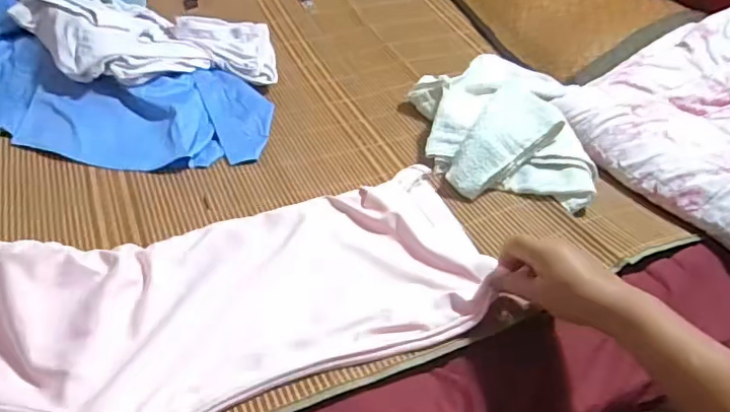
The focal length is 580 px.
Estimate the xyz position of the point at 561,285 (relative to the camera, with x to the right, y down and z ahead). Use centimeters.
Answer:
(17.7, 7.1, 51.0)

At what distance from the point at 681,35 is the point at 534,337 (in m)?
0.620

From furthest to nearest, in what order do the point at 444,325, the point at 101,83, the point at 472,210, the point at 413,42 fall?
1. the point at 413,42
2. the point at 101,83
3. the point at 472,210
4. the point at 444,325

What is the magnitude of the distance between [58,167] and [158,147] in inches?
4.94

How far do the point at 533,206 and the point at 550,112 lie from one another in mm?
162

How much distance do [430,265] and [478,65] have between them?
1.386 ft

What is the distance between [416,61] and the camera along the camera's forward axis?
1.067m

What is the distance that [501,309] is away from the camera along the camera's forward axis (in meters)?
0.605

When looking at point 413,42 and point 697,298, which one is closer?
point 697,298

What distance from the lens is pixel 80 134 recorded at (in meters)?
0.802

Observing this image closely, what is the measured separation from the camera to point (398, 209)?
2.310ft

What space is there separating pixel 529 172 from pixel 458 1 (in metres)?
0.572

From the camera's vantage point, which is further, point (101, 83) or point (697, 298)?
point (101, 83)

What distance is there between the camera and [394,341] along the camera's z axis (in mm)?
566

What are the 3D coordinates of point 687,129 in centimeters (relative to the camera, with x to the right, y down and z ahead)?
(44.3, -10.5, 77.1)

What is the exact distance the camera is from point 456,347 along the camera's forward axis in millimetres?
569

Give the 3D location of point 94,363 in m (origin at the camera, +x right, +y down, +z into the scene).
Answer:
(-0.239, 0.140, 0.522)

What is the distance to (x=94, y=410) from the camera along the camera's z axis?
485mm

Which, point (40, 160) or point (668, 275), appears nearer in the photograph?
point (668, 275)

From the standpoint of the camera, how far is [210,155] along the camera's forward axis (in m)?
0.796

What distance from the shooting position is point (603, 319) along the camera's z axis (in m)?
0.476

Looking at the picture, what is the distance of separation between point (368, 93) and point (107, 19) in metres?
0.420

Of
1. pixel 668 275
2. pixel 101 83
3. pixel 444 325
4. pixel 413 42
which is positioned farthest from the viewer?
pixel 413 42
